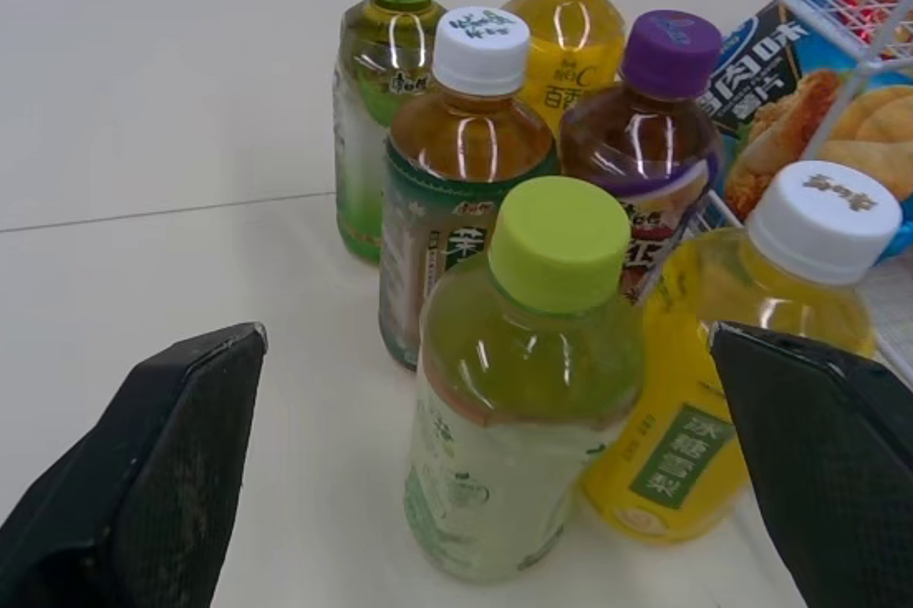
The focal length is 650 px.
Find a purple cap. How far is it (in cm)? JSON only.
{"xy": [671, 48], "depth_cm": 20.1}
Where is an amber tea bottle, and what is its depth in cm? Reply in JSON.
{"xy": [466, 139], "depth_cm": 21.0}
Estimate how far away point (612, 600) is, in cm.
22.8
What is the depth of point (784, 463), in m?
0.082
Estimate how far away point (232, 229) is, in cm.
34.5
